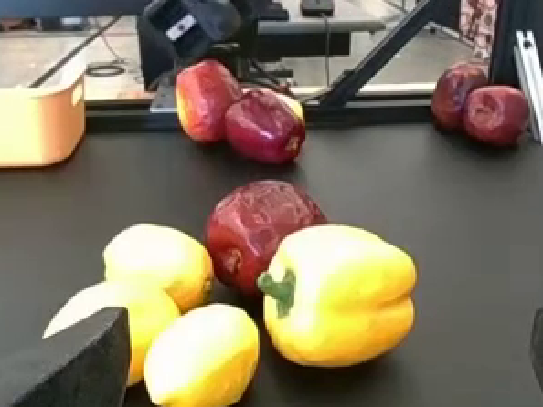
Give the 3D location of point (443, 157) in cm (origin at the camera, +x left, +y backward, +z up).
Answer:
(-18.7, -64.2, 4.9)

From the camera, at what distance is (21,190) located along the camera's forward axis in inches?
22.39

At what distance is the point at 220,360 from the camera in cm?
28.6

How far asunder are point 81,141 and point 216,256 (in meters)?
0.37

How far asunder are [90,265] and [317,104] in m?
0.40

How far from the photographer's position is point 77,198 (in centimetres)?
55.6

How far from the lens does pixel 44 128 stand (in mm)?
587

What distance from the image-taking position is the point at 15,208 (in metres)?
0.54

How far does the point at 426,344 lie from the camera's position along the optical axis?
0.36 meters

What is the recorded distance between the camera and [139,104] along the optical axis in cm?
75.6

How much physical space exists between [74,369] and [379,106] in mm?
705

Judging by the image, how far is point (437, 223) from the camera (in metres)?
0.51

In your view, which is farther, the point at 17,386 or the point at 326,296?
the point at 326,296

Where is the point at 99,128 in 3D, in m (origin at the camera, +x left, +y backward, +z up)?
(0.209, -0.729, 0.091)

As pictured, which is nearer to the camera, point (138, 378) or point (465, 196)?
point (138, 378)

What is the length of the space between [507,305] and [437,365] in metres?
0.09

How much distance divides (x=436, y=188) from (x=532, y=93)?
9.09 inches

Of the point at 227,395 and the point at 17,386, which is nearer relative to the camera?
the point at 17,386

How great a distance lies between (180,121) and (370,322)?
0.43 meters

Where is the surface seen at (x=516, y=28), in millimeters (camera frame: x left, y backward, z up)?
(-298, -720, 213)

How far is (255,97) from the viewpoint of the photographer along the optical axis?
2.049 ft

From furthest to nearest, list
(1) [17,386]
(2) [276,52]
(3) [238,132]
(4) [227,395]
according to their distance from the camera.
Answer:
(2) [276,52] > (3) [238,132] > (4) [227,395] > (1) [17,386]

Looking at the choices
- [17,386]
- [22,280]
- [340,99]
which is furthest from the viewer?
[340,99]
